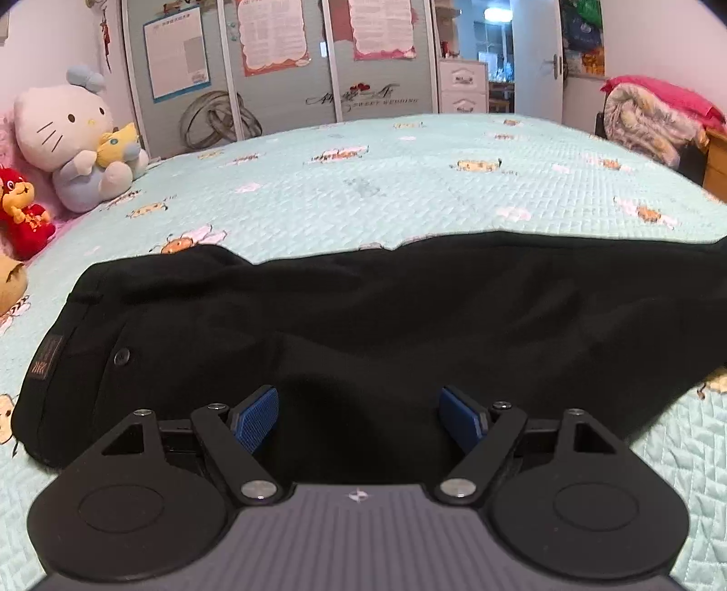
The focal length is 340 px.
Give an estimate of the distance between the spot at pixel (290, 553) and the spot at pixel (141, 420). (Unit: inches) 2.6
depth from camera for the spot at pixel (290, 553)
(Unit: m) 0.044
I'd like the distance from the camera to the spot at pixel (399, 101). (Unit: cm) 191.9
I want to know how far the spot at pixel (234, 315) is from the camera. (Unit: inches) 9.4
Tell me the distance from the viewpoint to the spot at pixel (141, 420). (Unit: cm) 8.2
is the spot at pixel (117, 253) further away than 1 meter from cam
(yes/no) No
